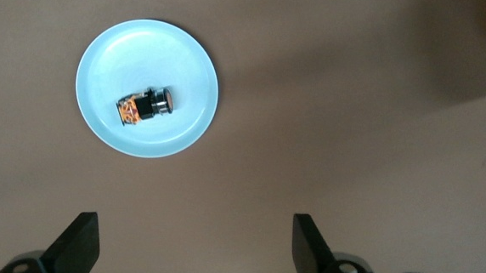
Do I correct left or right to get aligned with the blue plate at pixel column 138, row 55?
left
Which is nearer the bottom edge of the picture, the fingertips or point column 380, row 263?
Point column 380, row 263.
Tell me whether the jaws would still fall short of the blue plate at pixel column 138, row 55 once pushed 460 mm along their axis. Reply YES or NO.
NO.
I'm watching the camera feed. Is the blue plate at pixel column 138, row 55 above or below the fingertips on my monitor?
Above.
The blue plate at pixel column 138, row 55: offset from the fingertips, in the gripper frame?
Left by 93 mm, then up by 105 mm, then forward by 275 mm.
